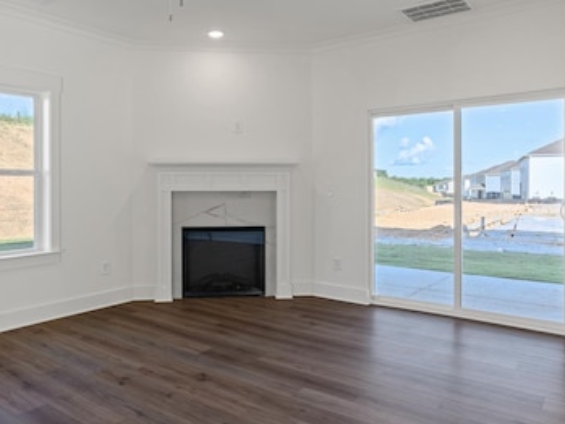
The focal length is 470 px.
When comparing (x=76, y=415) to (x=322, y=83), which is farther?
(x=322, y=83)

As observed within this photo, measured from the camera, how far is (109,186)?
482 centimetres

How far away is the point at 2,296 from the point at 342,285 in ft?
11.2

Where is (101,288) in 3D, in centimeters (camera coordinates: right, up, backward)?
(-193, -81, -480)

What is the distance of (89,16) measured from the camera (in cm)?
421

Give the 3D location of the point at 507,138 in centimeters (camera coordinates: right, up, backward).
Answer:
(203, 68, -448)

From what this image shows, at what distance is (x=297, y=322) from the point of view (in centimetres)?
443

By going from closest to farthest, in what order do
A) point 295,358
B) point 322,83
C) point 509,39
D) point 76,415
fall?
point 76,415
point 295,358
point 509,39
point 322,83

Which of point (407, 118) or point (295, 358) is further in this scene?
point (407, 118)

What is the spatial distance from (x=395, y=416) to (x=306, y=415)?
0.49 metres

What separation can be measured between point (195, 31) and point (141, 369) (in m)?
3.33

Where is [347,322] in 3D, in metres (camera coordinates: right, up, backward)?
(0.57, -1.02, -4.47)

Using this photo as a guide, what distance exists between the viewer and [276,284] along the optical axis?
17.9 feet

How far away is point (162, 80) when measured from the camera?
5.08 m

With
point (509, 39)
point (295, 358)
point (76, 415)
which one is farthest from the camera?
point (509, 39)

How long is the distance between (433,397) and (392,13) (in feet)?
10.7

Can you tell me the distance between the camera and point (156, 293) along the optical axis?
5.13 m

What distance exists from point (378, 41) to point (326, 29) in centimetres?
58

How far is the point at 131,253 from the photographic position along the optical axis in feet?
16.7

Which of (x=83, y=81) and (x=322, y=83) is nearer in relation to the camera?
(x=83, y=81)

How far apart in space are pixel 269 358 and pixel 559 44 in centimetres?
349

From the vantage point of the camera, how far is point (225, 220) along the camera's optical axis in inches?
215

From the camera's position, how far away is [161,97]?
5085 millimetres
